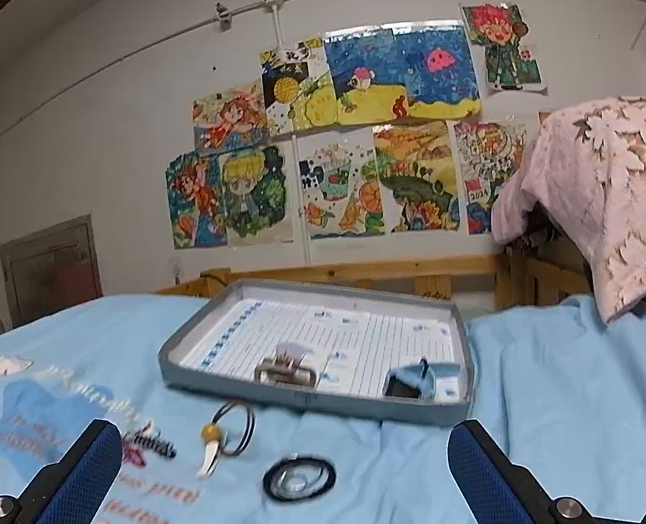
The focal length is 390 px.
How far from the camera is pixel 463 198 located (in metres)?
1.196

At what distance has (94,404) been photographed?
35.0 centimetres

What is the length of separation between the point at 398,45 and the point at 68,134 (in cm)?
153.2

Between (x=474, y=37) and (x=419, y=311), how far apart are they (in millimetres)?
1093

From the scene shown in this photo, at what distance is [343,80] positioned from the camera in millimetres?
1239

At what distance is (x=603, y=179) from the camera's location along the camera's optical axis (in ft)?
1.505

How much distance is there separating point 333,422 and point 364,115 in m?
1.106

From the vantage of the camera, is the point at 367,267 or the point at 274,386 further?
the point at 367,267

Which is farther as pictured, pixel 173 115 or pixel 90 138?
pixel 90 138

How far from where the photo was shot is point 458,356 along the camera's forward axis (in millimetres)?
450

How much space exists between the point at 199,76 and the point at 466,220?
43.91 inches

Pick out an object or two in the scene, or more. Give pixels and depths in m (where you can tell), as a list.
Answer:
- grey tray (466, 354): 0.422 m
- black ring coil (298, 479)
- light blue watch (417, 380): 0.353 m
- wooden bed rail (374, 272): 1.249 m

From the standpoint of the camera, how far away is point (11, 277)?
177.4 centimetres

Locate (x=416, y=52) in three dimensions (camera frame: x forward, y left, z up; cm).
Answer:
(117.0, -33.2, 72.1)

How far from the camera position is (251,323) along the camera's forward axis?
1.748ft

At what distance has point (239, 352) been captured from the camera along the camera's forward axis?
462 mm

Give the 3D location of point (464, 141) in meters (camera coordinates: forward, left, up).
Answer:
(1.174, -0.465, 0.399)

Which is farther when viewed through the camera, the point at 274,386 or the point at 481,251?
the point at 481,251
